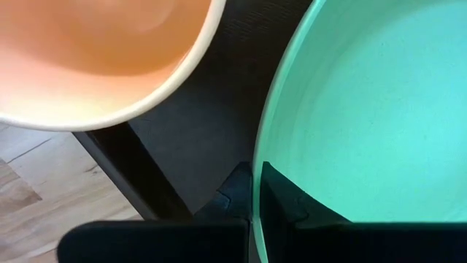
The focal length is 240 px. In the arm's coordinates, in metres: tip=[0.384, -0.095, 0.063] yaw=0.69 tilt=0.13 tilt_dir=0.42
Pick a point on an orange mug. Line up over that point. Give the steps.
Orange mug: at (99, 55)
Spot straight below the gripper: (238, 128)
Gap right in the picture: about -0.077 m
Gap up in the picture: about 0.050 m
Picture right, in the arm's axes = (cos(yaw), sin(yaw)) = (cos(0.69), sin(0.69)) = (0.771, 0.637)
Picture up, in the arm's axes = (-sin(yaw), cos(yaw)) = (-0.637, 0.771)
Move = gap right * picture right + gap up * picture up = -0.077 * (0.771, 0.637) + 0.050 * (-0.637, 0.771) = (-0.091, -0.010) m
Goal = tip + move = (0.384, -0.095) + (-0.091, -0.010) = (0.293, -0.105) m
Length of the move = sqrt((-0.091)^2 + (-0.010)^2) = 0.092 m
Already lined up (within 0.02 m)? 0.092 >= 0.02, so no
